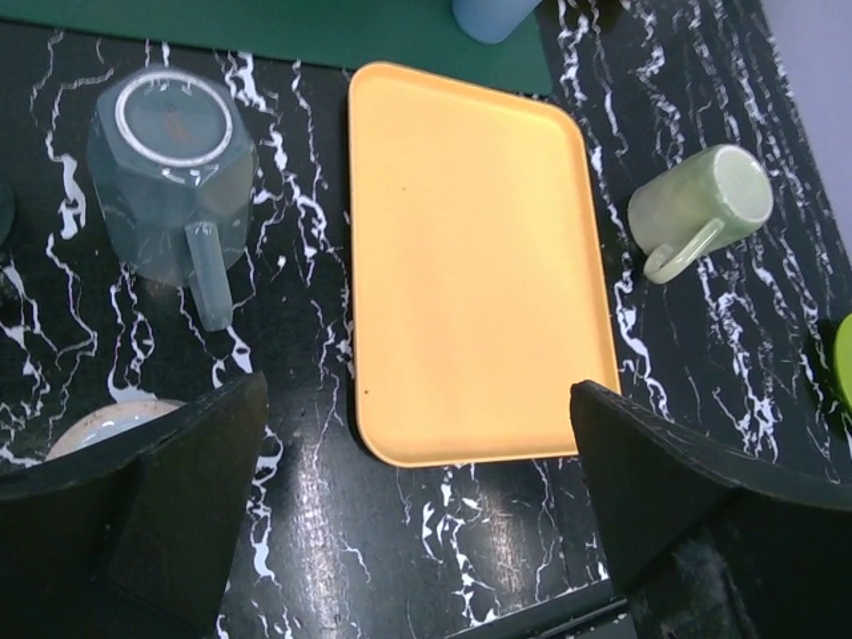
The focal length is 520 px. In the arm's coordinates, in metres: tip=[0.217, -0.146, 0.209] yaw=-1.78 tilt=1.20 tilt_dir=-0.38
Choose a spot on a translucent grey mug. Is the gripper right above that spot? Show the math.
Translucent grey mug: at (169, 153)
Spot straight below the gripper: (296, 439)
Error right in the image ≈ -0.083 m
Error up in the image ≈ 0.109 m
Image right, in the arm's axes = (cos(yaw), sin(yaw)) = (cos(-1.78), sin(-1.78)) = (-0.208, -0.978)
Image up, in the arm's axes = (-sin(yaw), cos(yaw)) = (0.978, -0.208)
Move = error right × image right + error up × image up = -0.083 × (-0.208, -0.978) + 0.109 × (0.978, -0.208) = (0.124, 0.059) m
New position = tip + move = (0.217, -0.146) + (0.124, 0.059) = (0.341, -0.087) m
Length of the move = √(0.124² + 0.059²) = 0.137 m
Lined up (within 0.02 m)? 0.137 ≥ 0.02, so no
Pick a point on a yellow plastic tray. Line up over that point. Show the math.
Yellow plastic tray: at (483, 316)
Spot straight below the gripper: (296, 439)
Error right in the image ≈ 0.133 m
Error up in the image ≈ 0.098 m
Image right, in the arm's axes = (cos(yaw), sin(yaw)) = (cos(-1.78), sin(-1.78)) = (-0.208, -0.978)
Image up, in the arm's axes = (-sin(yaw), cos(yaw)) = (0.978, -0.208)
Move = error right × image right + error up × image up = 0.133 × (-0.208, -0.978) + 0.098 × (0.978, -0.208) = (0.068, -0.150) m
New position = tip + move = (0.217, -0.146) + (0.068, -0.150) = (0.285, -0.296) m
Length of the move = √(0.068² + (-0.150)²) = 0.165 m
Lined up to begin with (within 0.02 m)? 0.165 ≥ 0.02, so no
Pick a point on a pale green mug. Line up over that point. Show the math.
Pale green mug: at (708, 203)
Spot straight below the gripper: (296, 439)
Error right in the image ≈ 0.303 m
Error up in the image ≈ 0.196 m
Image right, in the arm's axes = (cos(yaw), sin(yaw)) = (cos(-1.78), sin(-1.78)) = (-0.208, -0.978)
Image up, in the arm's axes = (-sin(yaw), cos(yaw)) = (0.978, -0.208)
Move = error right × image right + error up × image up = 0.303 × (-0.208, -0.978) + 0.196 × (0.978, -0.208) = (0.129, -0.337) m
New position = tip + move = (0.217, -0.146) + (0.129, -0.337) = (0.346, -0.483) m
Length of the move = √(0.129² + (-0.337)²) = 0.361 m
Lined up to begin with (within 0.02 m)? 0.361 ≥ 0.02, so no
